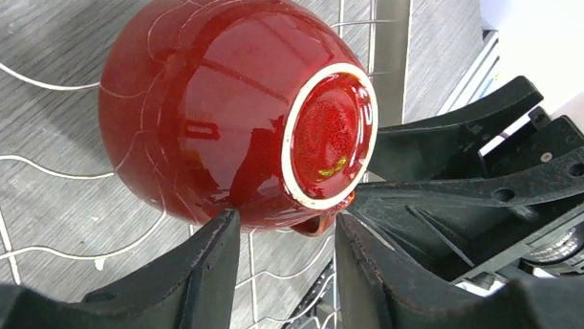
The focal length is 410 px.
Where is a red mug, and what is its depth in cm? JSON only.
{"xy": [237, 101], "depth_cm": 13.1}
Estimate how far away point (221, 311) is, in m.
0.110
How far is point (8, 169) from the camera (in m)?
0.192
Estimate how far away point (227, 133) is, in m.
0.132
